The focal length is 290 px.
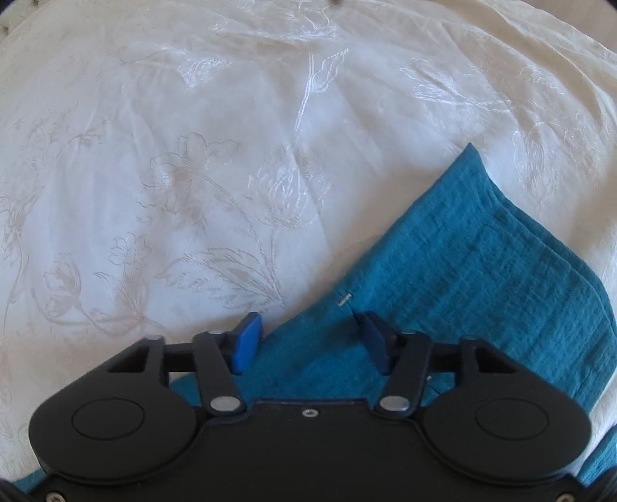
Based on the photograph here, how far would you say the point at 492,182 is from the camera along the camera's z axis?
14.3cm

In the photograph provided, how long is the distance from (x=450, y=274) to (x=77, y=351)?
0.23 meters

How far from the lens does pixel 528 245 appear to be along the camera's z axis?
135 mm

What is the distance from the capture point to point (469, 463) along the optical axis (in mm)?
36

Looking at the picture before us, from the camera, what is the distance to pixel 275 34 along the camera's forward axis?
192 millimetres

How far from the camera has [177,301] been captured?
0.14 m

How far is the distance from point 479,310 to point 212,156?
174 millimetres

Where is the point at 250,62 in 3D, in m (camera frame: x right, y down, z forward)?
(-0.049, -0.151, 0.183)

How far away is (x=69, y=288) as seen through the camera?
0.477 ft

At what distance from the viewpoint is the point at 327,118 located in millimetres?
161

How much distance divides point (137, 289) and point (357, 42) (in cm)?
23.4

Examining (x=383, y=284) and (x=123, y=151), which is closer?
(x=383, y=284)

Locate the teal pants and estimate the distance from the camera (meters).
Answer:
(463, 270), 0.135 meters

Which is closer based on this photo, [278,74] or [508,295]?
[508,295]

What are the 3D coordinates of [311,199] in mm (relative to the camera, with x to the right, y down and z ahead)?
(-1, -30, 149)

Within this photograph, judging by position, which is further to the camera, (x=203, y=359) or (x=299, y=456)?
(x=203, y=359)

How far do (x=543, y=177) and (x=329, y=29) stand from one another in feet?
0.66

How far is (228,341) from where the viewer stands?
0.299 feet
